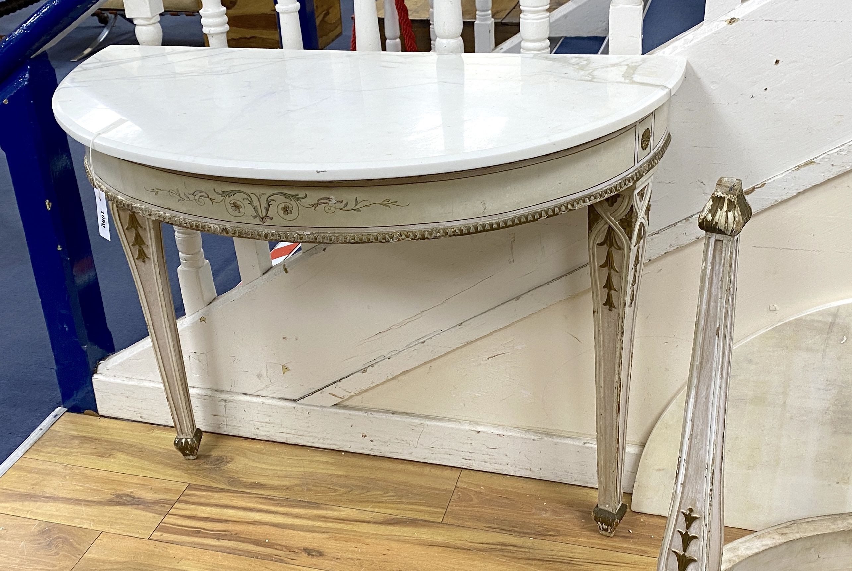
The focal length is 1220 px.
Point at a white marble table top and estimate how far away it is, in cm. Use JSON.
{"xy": [351, 109], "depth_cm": 200.4}
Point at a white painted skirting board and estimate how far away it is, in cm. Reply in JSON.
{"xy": [371, 434], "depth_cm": 268.7}
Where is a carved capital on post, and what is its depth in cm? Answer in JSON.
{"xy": [725, 209], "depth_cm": 164.7}
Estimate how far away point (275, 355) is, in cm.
268.9
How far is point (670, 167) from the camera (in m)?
2.257
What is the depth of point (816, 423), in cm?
232.6
